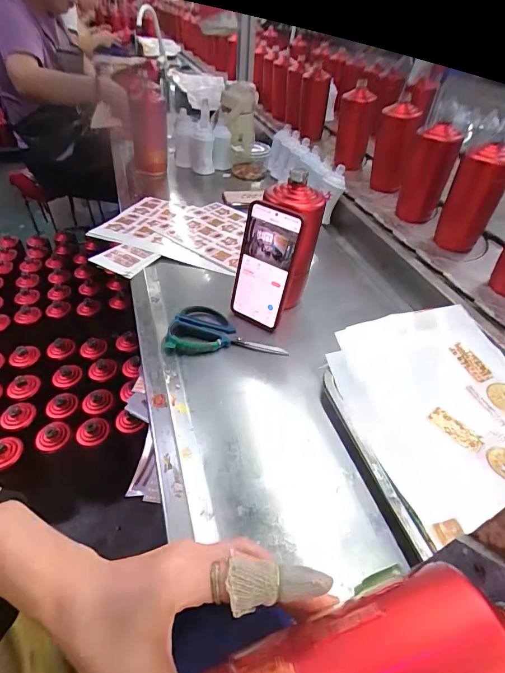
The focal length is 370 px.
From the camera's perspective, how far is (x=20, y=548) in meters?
0.246

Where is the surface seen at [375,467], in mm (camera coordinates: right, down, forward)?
(124, 132, 374)

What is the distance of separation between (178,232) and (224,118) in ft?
1.735

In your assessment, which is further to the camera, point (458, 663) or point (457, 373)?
point (457, 373)

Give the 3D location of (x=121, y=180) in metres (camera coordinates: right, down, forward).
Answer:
(-0.341, -0.405, 0.967)

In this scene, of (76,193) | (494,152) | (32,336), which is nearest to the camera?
(494,152)

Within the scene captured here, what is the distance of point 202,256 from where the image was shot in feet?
2.237

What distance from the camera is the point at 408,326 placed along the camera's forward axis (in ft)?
1.734

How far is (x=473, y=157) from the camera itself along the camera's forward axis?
0.641m

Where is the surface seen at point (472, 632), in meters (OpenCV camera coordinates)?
(0.113, 0.152, 0.191)

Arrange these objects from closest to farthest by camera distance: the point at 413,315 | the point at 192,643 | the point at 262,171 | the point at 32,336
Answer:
the point at 192,643, the point at 413,315, the point at 262,171, the point at 32,336

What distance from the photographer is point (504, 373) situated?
491mm

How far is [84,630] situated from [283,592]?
115 millimetres

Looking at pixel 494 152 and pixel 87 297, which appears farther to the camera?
pixel 87 297

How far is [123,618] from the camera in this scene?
0.206 m

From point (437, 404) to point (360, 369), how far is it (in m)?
0.100

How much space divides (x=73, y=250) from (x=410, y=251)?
4.344 ft

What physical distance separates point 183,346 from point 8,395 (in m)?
0.709

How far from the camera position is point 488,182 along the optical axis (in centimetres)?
63.6

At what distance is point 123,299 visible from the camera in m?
1.238

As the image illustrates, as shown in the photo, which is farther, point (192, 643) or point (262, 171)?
point (262, 171)

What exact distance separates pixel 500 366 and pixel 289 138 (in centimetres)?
85.3

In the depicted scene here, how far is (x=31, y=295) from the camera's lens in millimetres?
1213
